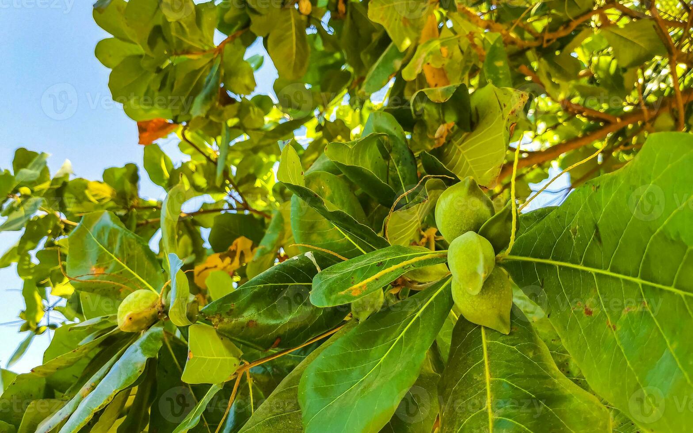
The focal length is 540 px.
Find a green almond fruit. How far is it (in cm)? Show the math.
Position in the image: (462, 209)
Edge pixels: (440, 232), (481, 190)
Span in the image = √((481 - 440)² + (232 - 190)²) = 59 px
Physical span ≈ 4.2 cm
Depth = focal length × physical span / span in the image = 540 × 4.2 / 59 = 38.4 cm
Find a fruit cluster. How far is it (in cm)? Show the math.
Position in the image: (477, 253)
Edge pixels: (462, 181), (493, 328)
Span in the image = √((493 - 462)² + (328 - 181)²) = 150 px
Physical span ≈ 10.3 cm
Depth = focal length × physical span / span in the image = 540 × 10.3 / 150 = 37.1 cm
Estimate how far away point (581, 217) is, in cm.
34.1
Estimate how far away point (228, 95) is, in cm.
90.0
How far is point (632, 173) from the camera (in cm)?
31.4
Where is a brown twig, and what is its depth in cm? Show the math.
Position in the image: (671, 64)
Edge pixels: (654, 1), (684, 126)
Span in the image = √((684 - 654)² + (126 - 1)²) = 129 px
Physical span ≈ 17.8 cm
Depth = focal length × physical span / span in the image = 540 × 17.8 / 129 = 74.5 cm
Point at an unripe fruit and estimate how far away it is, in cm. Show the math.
Position in the image: (487, 302)
Edge pixels: (452, 298), (512, 303)
Span in the image = √((512 - 452)² + (303 - 298)²) = 60 px
Physical span ≈ 4.1 cm
Depth = focal length × physical span / span in the image = 540 × 4.1 / 60 = 36.9 cm
